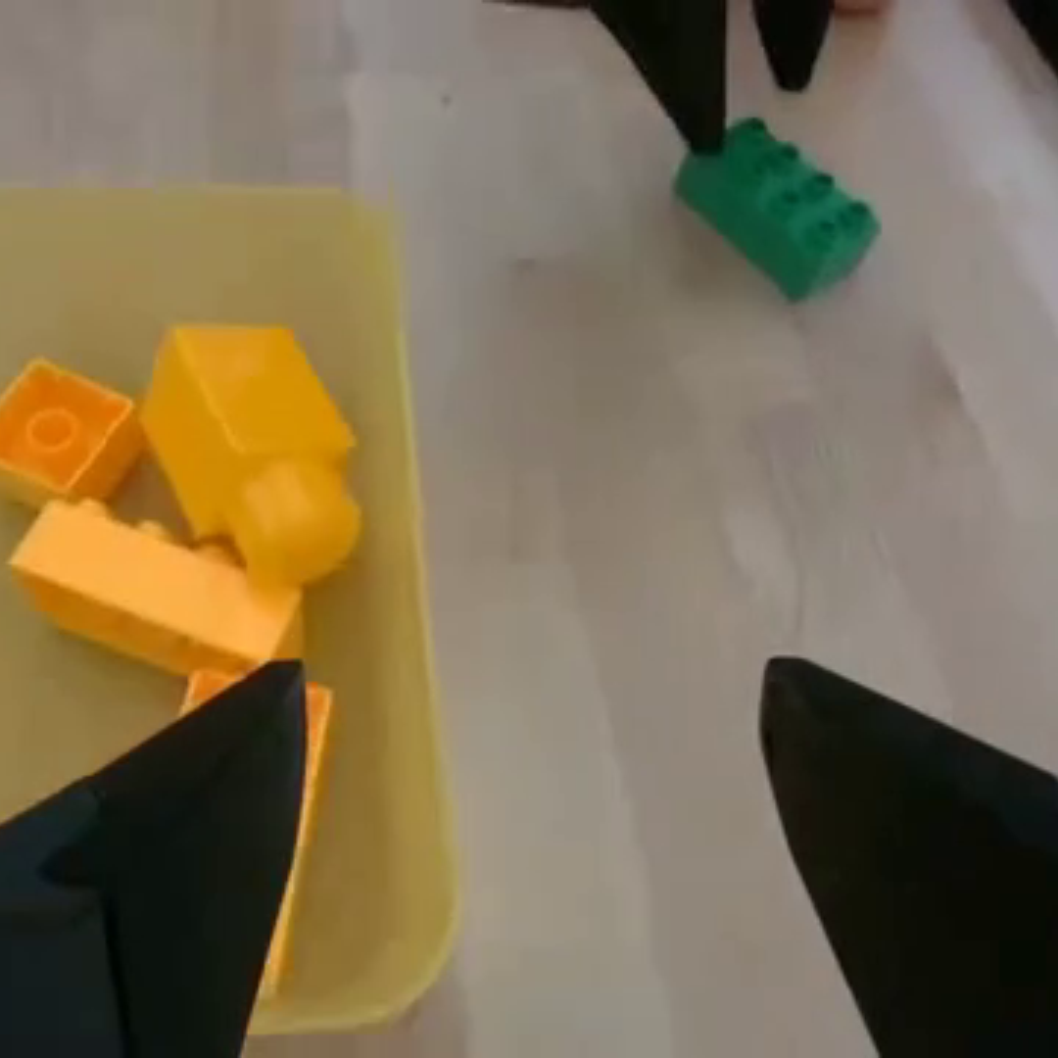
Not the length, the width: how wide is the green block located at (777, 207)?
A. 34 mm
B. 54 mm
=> A. 34 mm
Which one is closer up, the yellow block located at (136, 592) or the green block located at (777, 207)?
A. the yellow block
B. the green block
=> A. the yellow block
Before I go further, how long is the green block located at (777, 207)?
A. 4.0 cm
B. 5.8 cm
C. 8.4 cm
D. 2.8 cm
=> B. 5.8 cm
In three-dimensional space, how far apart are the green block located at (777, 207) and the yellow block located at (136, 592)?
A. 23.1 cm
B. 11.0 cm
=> A. 23.1 cm
